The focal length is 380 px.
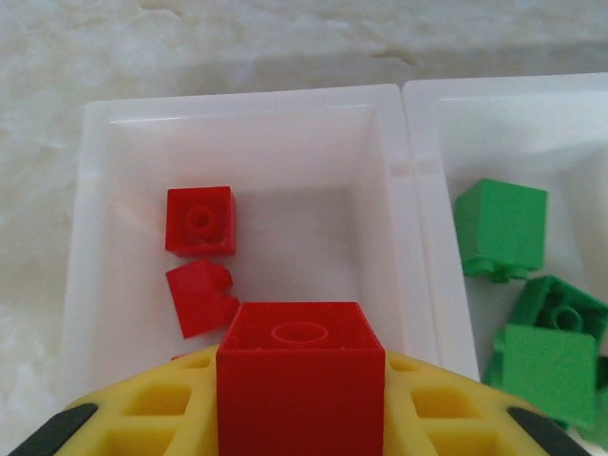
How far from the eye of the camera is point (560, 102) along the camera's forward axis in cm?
14.2

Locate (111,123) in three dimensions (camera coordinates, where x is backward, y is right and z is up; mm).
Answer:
(-139, -70, 40)

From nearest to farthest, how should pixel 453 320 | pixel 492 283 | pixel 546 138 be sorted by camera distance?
pixel 453 320
pixel 546 138
pixel 492 283

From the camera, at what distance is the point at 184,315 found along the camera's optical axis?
0.538 ft

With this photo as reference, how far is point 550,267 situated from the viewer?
0.648 feet

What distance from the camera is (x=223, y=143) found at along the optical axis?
0.514 ft

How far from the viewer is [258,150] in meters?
0.164

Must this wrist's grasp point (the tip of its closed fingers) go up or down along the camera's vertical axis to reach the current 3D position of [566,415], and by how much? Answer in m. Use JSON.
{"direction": "down", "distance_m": 0.032}

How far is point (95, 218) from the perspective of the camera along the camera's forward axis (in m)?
0.131

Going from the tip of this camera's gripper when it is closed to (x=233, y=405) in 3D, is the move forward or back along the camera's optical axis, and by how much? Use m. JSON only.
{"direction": "back", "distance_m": 0.026}

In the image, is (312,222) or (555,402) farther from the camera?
(312,222)

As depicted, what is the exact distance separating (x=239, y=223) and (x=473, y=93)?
12.7 cm

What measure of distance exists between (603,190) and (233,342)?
0.660ft

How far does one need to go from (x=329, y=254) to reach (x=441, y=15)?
7.02 inches

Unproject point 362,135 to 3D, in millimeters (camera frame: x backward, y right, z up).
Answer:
(-154, 27, 40)

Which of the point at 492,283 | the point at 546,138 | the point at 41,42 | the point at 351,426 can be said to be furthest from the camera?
the point at 41,42

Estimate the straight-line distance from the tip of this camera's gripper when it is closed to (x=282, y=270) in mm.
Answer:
108

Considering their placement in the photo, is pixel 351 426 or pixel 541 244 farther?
pixel 541 244

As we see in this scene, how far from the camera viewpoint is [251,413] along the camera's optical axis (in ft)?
0.225

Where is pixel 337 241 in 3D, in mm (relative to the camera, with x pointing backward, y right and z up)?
(-203, 22, -6)

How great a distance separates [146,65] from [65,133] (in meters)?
0.066

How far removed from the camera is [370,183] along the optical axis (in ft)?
0.508

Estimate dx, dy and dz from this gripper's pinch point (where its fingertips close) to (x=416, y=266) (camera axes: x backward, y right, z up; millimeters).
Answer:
(-30, 39, 23)

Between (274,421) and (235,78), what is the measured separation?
214mm

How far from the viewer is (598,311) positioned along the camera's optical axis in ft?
0.560

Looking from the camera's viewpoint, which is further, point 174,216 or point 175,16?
point 175,16
